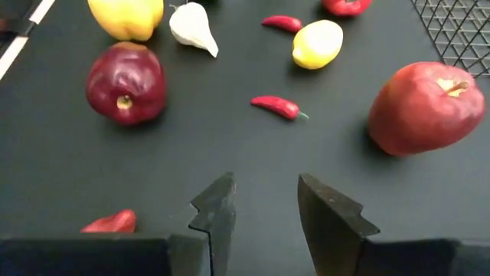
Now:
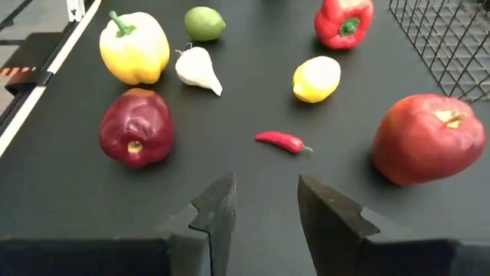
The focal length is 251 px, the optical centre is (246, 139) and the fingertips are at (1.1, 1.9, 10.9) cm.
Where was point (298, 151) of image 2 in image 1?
[293, 117]
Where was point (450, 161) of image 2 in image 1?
[448, 130]
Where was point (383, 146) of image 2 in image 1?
[381, 115]
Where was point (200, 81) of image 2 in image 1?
[195, 40]
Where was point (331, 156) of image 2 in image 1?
[326, 124]
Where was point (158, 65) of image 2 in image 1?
[150, 19]
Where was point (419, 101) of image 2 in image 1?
[422, 68]
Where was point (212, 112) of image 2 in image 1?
[207, 74]
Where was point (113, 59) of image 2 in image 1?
[101, 9]
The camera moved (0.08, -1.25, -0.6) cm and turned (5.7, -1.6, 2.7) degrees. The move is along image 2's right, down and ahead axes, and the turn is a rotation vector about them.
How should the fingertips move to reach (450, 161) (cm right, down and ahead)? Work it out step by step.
Same point in image 1: (448, 130)
Lens distortion: small
With the camera's turn undone = (448, 130) rotated by (-5.7, 1.6, -2.7) degrees = (460, 145)
Disparity in y = 145 - 161 = -16 px
Pixels from centre = 145 - 139 = 6 px
Depth = (focal length × move down - pixels from centre × move ahead) / disparity = (251 × (-1.25) - 6 × (-0.6)) / (-16) = (-313.75 - (-3.6)) / (-16) = -310.15 / (-16) = 19.4 cm
Right of the camera ≈ 16.0 cm
Down from the camera ≈ 1.7 cm
From the fingertips = (right, down, depth) - fingertips = (16.0, 1.7, 19.4) - (1.1, 1.9, 10.9) = (14.9, -0.2, 8.5) cm
Between the fingers? no
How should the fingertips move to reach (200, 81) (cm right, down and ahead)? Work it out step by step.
Same point in image 1: (195, 40)
Lens distortion: small, but the point shifts too little to triangulate reliably
Depth by eye ≈ 32.0 cm
Right of the camera = (x - centre x) × depth / focal length = (200 - 246) × 32.0 / 251 = -5.9 cm
Down from the camera = (y - centre y) × depth / focal length = (81 - 139) × 32.0 / 251 = -7.4 cm
From the fingertips = (right, down, depth) - fingertips = (-5.9, -7.4, 32.0) - (1.1, 1.9, 10.9) = (-7.0, -9.3, 21.1) cm
Between the fingers? no
